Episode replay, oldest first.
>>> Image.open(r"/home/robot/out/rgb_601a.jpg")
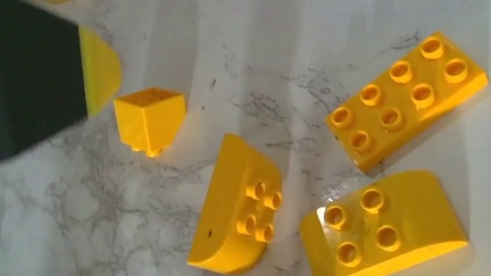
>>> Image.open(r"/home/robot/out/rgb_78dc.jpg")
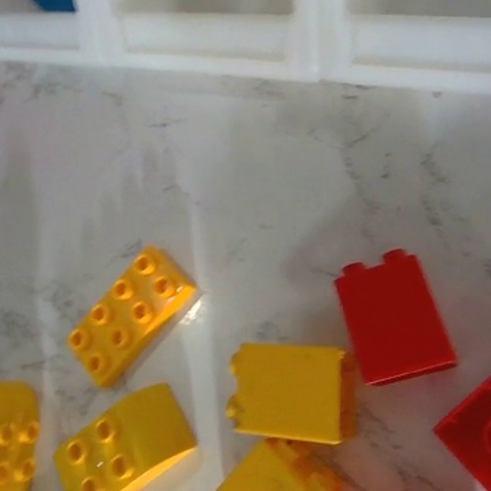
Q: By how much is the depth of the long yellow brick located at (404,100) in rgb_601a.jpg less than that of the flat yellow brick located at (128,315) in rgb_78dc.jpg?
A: 57 mm.
